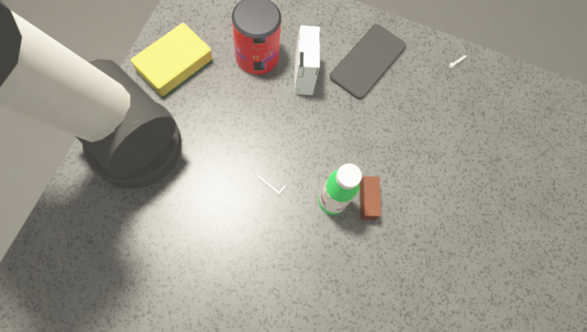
**Question:** Need depth of the phone @ x=367, y=61 from the camera. No need to be exact. Spell it out.
**Answer:** Seventy-four centimetres.

**Question:** Report the depth value at point x=343, y=203. No need to be exact. Spell it out.
**Answer:** Fifty-nine centimetres.

**Question:** what's the real distance the block @ x=369, y=198 to the phone @ x=367, y=61
No need to be exact. Spell it out.
**Answer:** Twenty-five centimetres.

**Question:** Find the real distance, not the image one, between point x=254, y=55 and the sponge @ x=172, y=60. No need to be exact. Spell it out.
**Answer:** Thirteen centimetres.

**Question:** How far back from the lens is point x=451, y=205? No need to be exact. Spell it out.
**Answer:** Sixty-seven centimetres.

**Question:** Give me the depth of the can @ x=256, y=35. No need to be exact. Spell it out.
**Answer:** Sixty-two centimetres.

